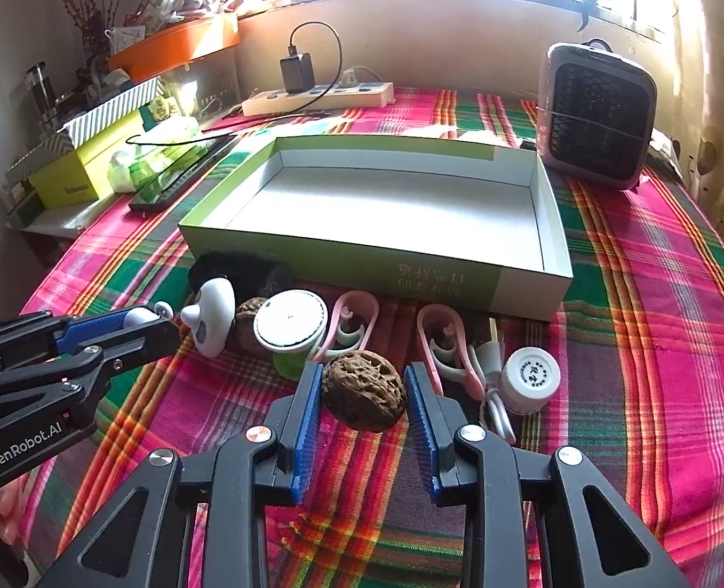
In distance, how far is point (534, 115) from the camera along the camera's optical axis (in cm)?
39.4

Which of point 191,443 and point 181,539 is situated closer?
point 181,539

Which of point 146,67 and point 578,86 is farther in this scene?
point 146,67

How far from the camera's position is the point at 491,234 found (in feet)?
0.688

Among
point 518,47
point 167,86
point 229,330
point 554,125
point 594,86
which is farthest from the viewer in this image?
point 167,86

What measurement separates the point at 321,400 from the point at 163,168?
397 millimetres

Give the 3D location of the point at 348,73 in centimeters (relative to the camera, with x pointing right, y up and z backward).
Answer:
(-2.2, 34.7, -43.2)

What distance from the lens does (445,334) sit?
14.9 cm

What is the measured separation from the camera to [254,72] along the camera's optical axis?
1.860ft

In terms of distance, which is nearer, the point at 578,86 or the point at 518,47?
the point at 578,86

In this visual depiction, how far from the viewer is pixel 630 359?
136 millimetres

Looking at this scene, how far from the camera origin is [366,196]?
0.253 metres

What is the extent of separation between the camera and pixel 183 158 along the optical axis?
1.215ft

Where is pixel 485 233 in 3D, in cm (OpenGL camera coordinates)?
(8.5, 4.1, -21.1)

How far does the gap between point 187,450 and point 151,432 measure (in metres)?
0.028

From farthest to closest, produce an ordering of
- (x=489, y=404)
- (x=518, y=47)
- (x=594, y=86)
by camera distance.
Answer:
1. (x=518, y=47)
2. (x=594, y=86)
3. (x=489, y=404)

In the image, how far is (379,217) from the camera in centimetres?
23.4

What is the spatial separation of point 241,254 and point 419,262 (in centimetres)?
10.8

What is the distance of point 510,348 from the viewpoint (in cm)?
15.4

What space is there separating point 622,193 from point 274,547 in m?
0.390

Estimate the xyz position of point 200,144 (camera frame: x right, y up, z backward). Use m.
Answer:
(-0.230, 0.212, -0.393)

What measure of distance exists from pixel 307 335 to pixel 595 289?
17.6 cm

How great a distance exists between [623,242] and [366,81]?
0.476 meters
